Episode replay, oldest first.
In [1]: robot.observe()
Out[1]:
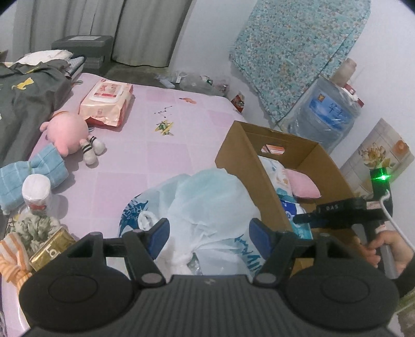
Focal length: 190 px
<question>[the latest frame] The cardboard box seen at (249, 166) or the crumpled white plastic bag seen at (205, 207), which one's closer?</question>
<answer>The crumpled white plastic bag is closer to the camera.</answer>
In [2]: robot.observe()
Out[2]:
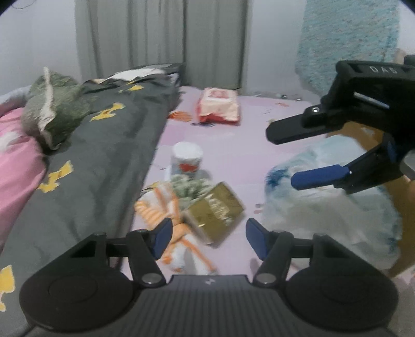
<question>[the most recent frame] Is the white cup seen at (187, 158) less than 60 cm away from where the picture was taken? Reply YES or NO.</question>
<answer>YES</answer>
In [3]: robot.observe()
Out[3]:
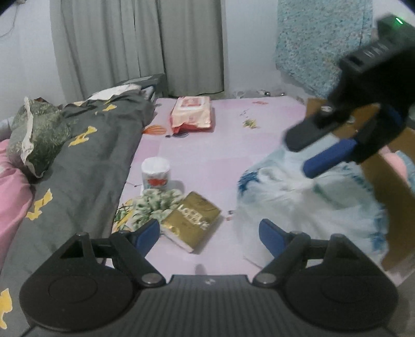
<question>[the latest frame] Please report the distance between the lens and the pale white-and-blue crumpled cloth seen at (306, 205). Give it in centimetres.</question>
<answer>It's 19.5 cm away.</answer>
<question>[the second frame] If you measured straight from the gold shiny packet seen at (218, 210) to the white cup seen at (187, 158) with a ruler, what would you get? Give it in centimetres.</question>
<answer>They're about 8.8 cm apart.</answer>
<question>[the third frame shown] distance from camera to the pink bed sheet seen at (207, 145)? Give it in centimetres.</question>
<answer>It's 45.2 cm away.</answer>
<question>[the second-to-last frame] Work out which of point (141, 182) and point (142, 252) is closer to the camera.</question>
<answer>The nearer one is point (142, 252).</answer>
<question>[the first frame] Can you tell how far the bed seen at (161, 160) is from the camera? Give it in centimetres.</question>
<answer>The camera is 38.8 cm from the bed seen at (161, 160).</answer>
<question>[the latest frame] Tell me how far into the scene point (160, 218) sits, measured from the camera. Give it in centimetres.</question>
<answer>25.7 cm, roughly.</answer>
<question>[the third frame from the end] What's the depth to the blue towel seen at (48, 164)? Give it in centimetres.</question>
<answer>22.3 cm, roughly.</answer>
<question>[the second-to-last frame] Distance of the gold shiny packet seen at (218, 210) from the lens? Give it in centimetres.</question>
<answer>About 24.4 cm from the camera.</answer>
